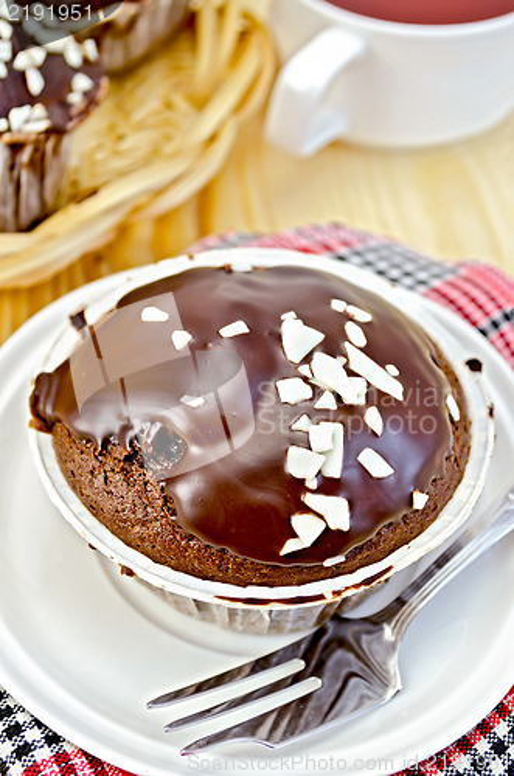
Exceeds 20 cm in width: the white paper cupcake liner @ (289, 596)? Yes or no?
No

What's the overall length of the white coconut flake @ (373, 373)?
About 1.4 cm

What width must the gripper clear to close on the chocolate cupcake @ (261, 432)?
About 7.8 cm

